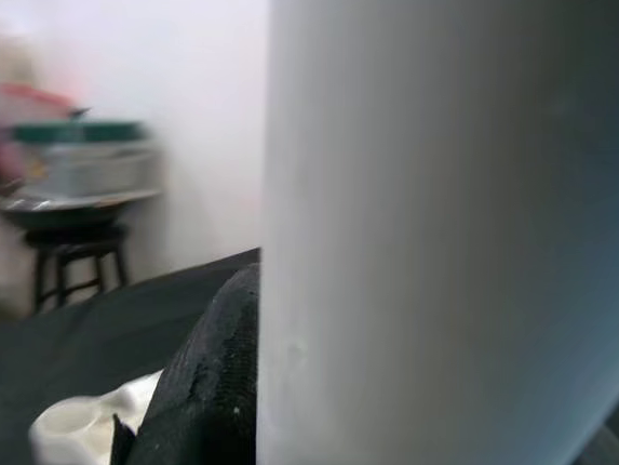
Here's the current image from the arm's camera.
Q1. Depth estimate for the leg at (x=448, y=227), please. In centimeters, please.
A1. About 6.2 centimeters from the camera.

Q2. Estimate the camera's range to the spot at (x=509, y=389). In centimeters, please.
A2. About 6.7 centimeters from the camera.

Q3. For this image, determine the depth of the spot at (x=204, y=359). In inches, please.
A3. Somewhere near 2.8 inches.

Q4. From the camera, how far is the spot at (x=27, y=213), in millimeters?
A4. Close to 894 millimeters.

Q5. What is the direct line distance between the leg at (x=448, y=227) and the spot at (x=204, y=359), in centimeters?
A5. ~4.4 centimeters

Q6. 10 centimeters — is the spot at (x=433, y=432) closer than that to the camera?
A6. Yes.

